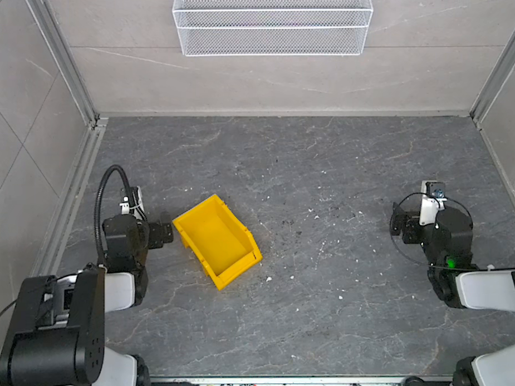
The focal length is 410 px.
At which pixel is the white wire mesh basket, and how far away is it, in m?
(225, 23), 0.905 m
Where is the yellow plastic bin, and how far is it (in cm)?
(229, 249), 95.9 cm
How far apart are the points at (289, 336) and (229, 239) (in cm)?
25.3
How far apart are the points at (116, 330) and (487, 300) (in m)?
0.698
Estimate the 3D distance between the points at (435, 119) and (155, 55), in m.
0.844
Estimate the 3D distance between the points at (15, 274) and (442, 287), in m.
0.887
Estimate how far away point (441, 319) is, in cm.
85.6
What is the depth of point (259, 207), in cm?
102.6
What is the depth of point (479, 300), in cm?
63.6
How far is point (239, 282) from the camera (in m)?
0.900
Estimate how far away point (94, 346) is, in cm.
46.8
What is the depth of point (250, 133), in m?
1.194
